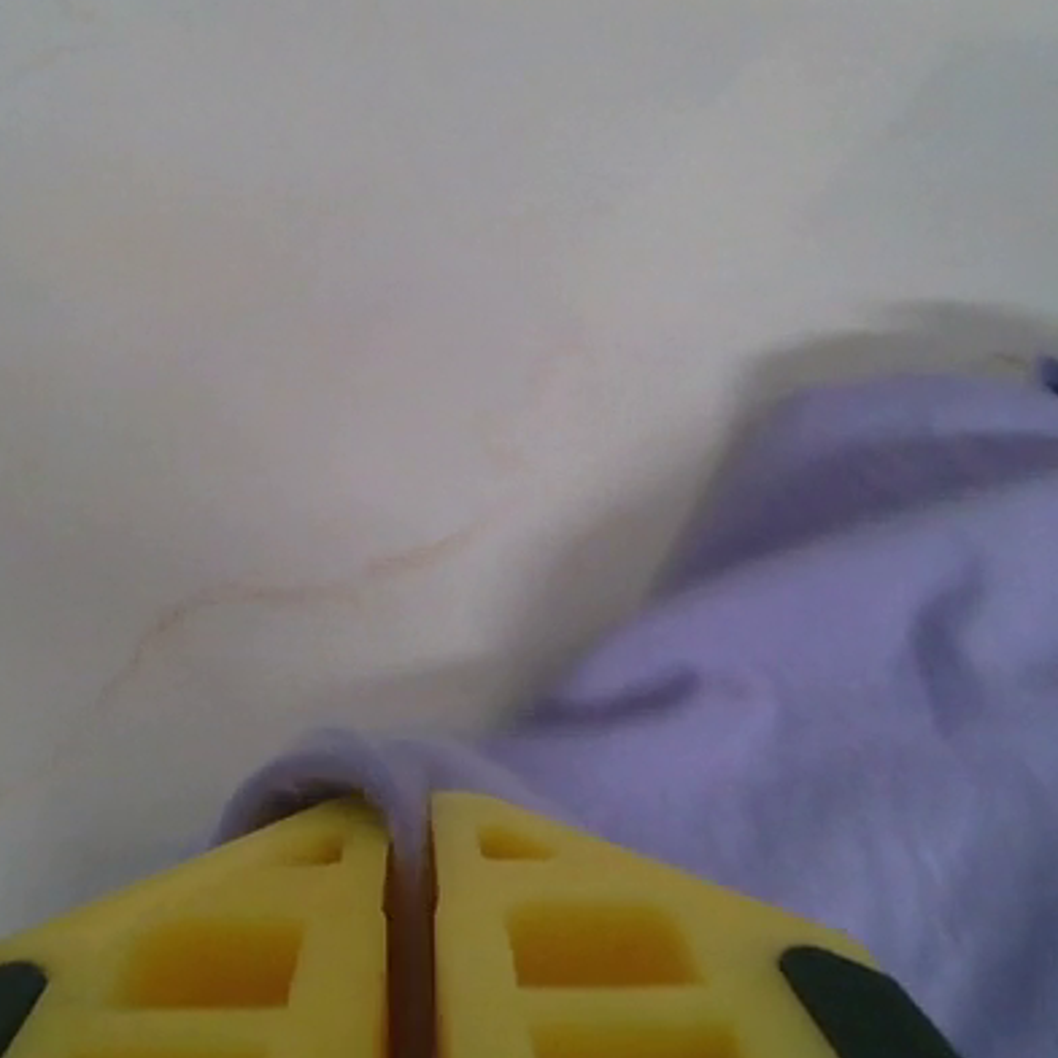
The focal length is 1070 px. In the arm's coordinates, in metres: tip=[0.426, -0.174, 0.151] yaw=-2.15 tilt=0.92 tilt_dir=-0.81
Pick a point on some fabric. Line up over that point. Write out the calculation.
Fabric: at (929, 697)
Going straight down, the gripper lands at: (226, 901)
Error right in the image ≈ 0.143 m
Error up in the image ≈ 0.040 m
Image right, in the arm's axes = (cos(yaw), sin(yaw)) = (cos(-2.15), sin(-2.15)) = (-0.547, -0.837)
Image up, in the arm's axes = (-sin(yaw), cos(yaw)) = (0.837, -0.547)
Move = error right * image right + error up * image up = 0.143 * (-0.547, -0.837) + 0.040 * (0.837, -0.547) = (-0.045, -0.142) m
Target = tip + move = (0.426, -0.174) + (-0.045, -0.142) = (0.381, -0.316) m
Length of the move = sqrt((-0.045)^2 + (-0.142)^2) = 0.149 m
Lined up before the move (within 0.02 m)? 0.149 >= 0.02, so no
